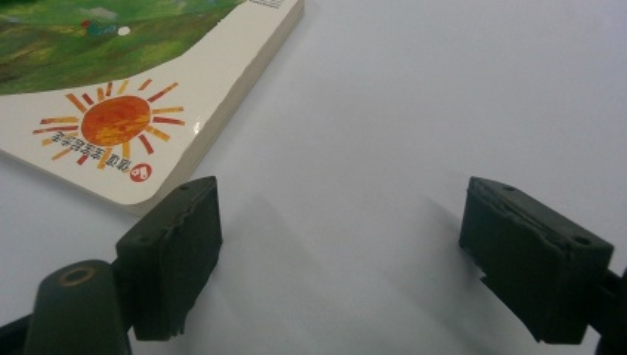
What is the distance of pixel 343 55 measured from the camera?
0.476ft

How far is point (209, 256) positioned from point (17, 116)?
0.10 meters

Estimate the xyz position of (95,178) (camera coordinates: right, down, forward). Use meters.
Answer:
(-0.070, 0.000, 0.102)

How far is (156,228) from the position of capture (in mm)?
63

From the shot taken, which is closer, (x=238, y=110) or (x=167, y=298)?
(x=167, y=298)

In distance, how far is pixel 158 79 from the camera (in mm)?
123

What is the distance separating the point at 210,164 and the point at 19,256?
0.214 feet

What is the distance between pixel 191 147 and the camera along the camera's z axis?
11.0 cm

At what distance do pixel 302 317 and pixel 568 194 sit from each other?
10.1cm

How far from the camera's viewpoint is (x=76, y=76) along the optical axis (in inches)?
4.85

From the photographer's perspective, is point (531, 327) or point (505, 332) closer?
point (531, 327)

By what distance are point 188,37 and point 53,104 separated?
56 millimetres

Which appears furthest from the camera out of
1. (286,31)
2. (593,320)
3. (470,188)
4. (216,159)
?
(286,31)

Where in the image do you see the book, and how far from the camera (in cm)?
[96, 111], 11.5 cm

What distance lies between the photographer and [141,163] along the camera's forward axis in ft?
0.35

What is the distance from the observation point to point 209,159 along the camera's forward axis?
4.69 inches

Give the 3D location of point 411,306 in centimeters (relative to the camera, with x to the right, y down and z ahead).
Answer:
(2.9, 3.8, 9.4)

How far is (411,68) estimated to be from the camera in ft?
0.46
